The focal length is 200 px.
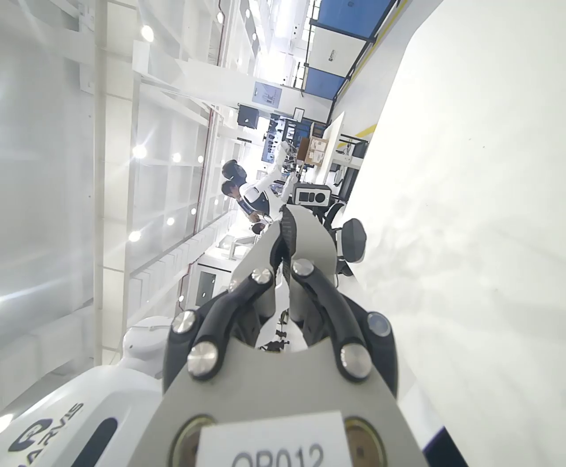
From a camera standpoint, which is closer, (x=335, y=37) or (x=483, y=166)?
(x=483, y=166)

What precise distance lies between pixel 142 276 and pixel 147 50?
3380mm

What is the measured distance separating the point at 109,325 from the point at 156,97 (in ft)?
12.159

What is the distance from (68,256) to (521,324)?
4171 mm

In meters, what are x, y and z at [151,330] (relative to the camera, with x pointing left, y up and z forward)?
(0.350, -0.268, 0.472)

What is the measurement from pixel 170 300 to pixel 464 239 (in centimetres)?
562.2

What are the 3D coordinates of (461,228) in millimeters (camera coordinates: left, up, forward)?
(-187, -11, 224)

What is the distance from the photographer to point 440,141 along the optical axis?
28.6 cm

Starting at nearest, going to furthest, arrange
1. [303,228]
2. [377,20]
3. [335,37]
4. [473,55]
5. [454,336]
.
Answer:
[303,228]
[454,336]
[473,55]
[377,20]
[335,37]

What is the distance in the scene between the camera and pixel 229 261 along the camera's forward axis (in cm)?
509.9

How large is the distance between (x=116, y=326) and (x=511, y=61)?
4.644m

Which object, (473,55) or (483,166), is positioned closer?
(483,166)

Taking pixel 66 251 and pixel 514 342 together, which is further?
pixel 66 251

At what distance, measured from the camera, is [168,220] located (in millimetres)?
4071

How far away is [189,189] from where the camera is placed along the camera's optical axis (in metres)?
4.451

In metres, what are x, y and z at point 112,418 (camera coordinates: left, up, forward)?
(0.268, -0.290, 0.283)

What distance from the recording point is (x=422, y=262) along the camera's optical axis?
10.59 inches

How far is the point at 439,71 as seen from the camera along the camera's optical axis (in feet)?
1.068

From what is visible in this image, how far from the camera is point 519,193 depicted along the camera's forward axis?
17.7 cm

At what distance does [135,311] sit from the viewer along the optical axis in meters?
3.500

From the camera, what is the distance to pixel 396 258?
12.80 inches

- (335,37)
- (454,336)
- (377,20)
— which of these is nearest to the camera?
(454,336)

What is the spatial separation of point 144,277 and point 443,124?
4.536 m
